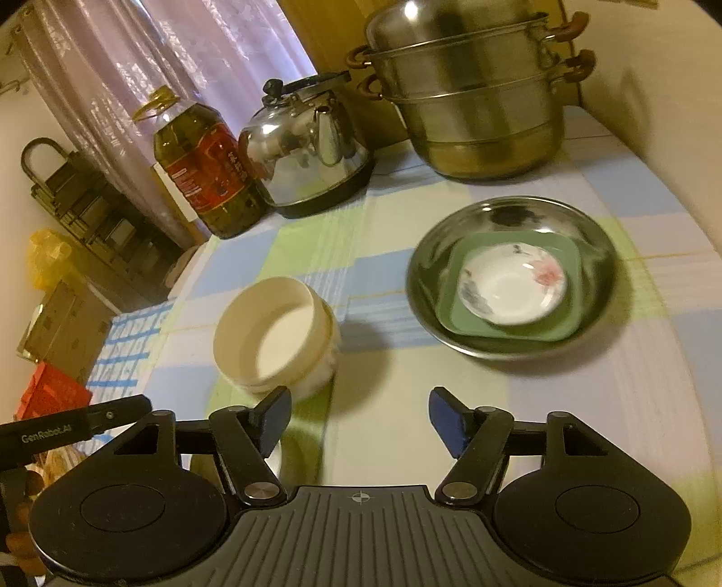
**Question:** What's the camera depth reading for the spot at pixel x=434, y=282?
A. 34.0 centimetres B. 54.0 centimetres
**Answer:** A

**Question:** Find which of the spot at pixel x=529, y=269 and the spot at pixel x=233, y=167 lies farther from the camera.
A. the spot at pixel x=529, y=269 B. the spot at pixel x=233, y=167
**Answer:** B

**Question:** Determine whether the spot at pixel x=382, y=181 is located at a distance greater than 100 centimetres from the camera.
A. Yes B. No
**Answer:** B

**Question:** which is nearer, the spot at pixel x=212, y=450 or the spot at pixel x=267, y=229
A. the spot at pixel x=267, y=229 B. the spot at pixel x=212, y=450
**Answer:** B

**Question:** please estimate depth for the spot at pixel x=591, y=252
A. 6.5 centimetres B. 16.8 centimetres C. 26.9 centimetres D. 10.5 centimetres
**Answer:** C

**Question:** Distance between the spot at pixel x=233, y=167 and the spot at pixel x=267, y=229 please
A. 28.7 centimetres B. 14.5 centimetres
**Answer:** B

